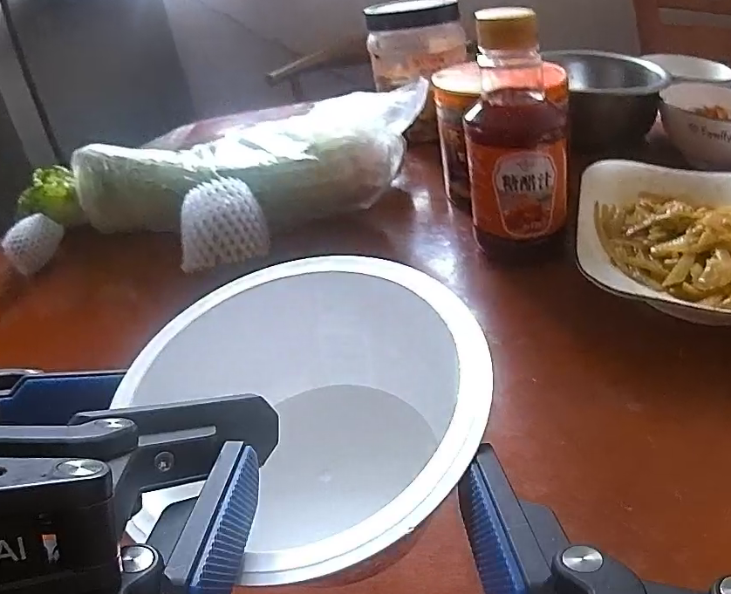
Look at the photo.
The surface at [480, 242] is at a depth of 34.4 cm.
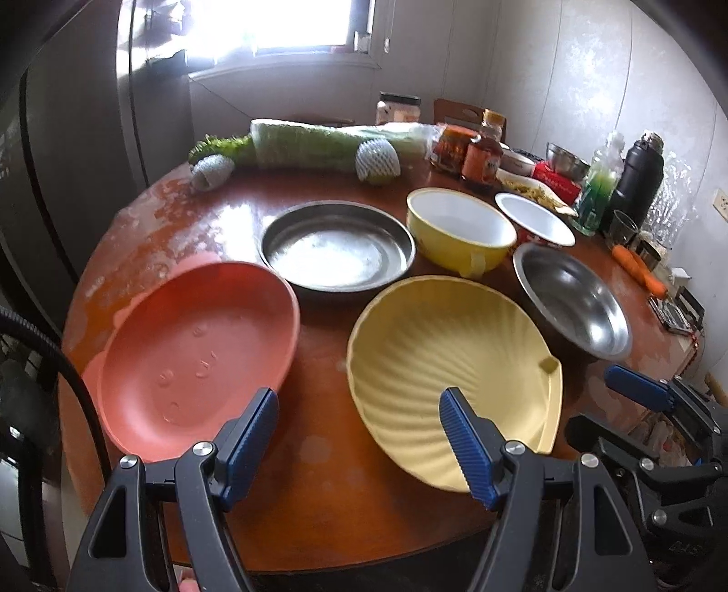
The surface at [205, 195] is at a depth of 33.6 cm.
